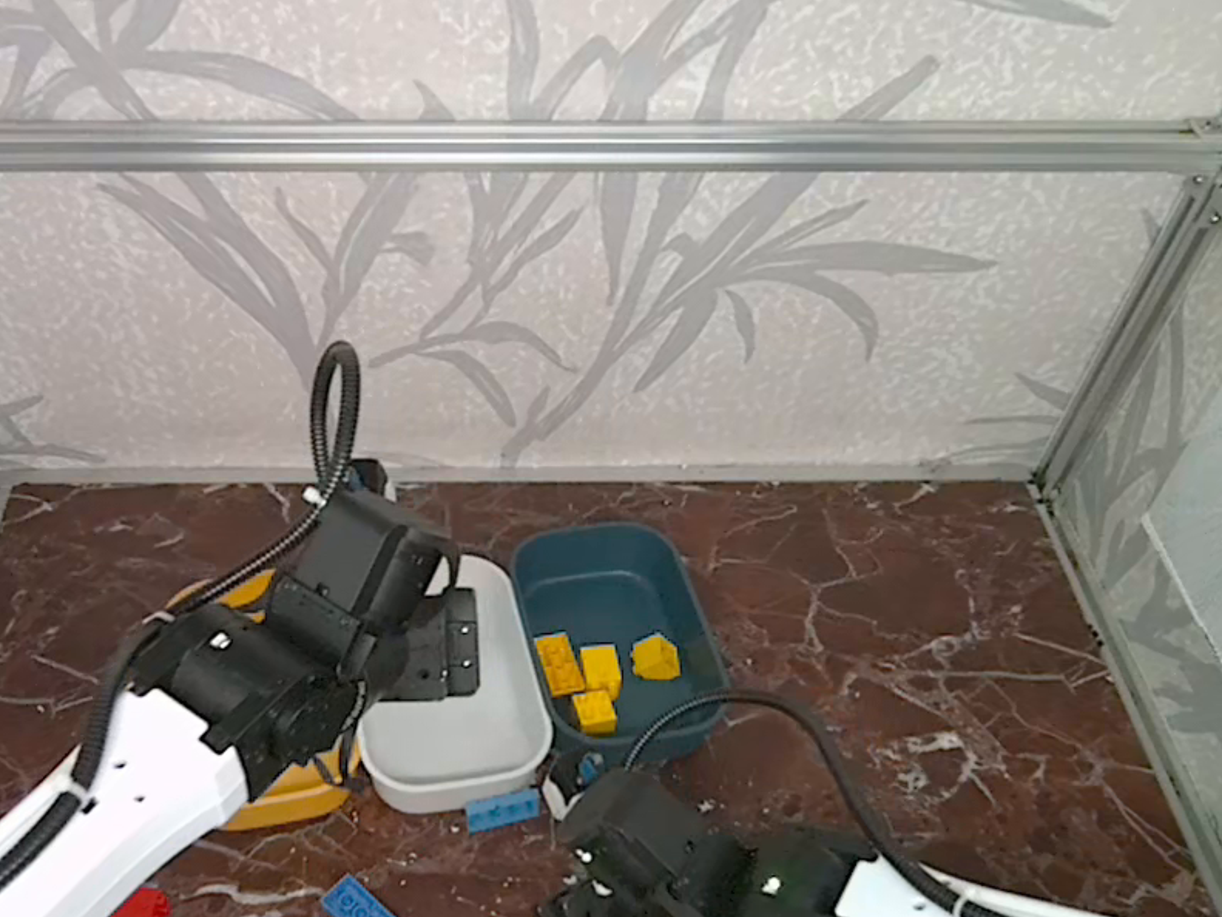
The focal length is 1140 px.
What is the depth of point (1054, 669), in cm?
108.0
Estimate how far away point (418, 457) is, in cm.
123.1
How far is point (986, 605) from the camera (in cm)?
112.9
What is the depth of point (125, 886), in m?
0.48
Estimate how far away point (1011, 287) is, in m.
1.10
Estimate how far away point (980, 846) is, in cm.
96.2
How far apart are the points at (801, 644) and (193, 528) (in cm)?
62.8
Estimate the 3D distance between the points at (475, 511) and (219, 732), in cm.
73.5
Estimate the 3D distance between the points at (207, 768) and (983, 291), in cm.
94.3
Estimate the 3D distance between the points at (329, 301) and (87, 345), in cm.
25.2
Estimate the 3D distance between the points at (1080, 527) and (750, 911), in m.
0.88
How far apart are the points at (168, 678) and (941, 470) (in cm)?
102.1
